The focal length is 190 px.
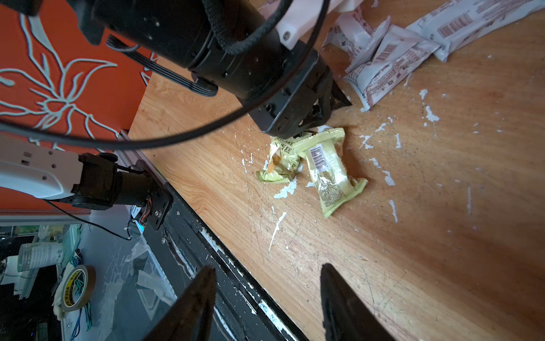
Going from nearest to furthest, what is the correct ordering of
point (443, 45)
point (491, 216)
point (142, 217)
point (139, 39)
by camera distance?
point (139, 39) < point (491, 216) < point (443, 45) < point (142, 217)

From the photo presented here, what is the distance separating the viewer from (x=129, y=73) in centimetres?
57.1

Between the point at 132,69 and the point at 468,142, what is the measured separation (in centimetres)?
74.7

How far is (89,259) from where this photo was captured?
54.6cm

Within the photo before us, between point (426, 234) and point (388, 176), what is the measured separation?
53 millimetres

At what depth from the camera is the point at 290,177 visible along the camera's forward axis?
229 mm

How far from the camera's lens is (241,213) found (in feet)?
0.893

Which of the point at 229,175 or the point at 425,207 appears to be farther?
the point at 229,175

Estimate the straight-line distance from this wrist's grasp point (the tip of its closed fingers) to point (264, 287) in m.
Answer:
0.160

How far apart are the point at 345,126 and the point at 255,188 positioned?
5.40 inches

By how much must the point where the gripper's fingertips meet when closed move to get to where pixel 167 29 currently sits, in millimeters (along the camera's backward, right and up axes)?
(-9, -55, 120)

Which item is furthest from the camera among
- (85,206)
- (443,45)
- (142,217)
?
(142,217)

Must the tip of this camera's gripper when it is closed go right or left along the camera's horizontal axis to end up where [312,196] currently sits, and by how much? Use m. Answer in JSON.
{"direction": "right", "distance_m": 0.053}

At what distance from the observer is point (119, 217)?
0.490 m

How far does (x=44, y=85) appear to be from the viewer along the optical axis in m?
0.464

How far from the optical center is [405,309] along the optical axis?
0.514 ft

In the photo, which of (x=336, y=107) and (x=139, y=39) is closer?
(x=139, y=39)

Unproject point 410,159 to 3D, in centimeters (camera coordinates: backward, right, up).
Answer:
(-17.6, 13.3, 0.6)

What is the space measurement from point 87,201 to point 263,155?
30.2cm

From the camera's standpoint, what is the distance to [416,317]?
152 millimetres

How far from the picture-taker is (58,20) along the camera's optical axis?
0.431 metres

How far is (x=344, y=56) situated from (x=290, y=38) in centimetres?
12.8

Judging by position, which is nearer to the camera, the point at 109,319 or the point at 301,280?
the point at 301,280

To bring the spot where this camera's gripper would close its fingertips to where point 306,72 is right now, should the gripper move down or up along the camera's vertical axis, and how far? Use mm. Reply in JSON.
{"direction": "up", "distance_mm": 117}

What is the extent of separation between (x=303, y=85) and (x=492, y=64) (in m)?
0.162

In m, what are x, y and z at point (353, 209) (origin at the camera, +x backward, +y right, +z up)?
(-0.194, 0.088, -0.041)

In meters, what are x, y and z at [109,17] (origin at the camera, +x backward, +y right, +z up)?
(-0.094, -0.078, 0.068)
